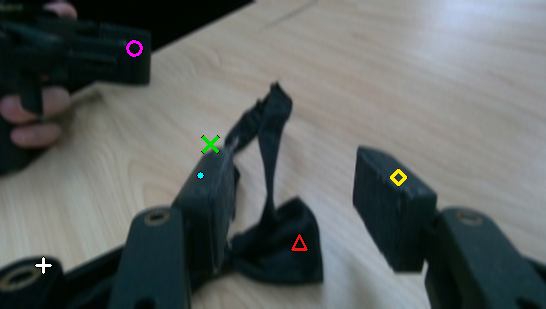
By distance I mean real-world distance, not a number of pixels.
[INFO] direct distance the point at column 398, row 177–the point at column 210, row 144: 5.5 inches.
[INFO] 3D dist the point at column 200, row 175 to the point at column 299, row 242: 2.5 inches.
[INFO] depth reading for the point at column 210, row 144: 7.7 inches.
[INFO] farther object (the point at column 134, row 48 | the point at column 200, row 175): The point at column 134, row 48.
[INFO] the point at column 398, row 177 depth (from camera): 3.1 inches.
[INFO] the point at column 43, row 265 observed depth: 2.2 inches.
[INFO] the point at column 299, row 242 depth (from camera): 4.9 inches.
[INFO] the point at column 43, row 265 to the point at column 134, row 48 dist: 5.3 inches.
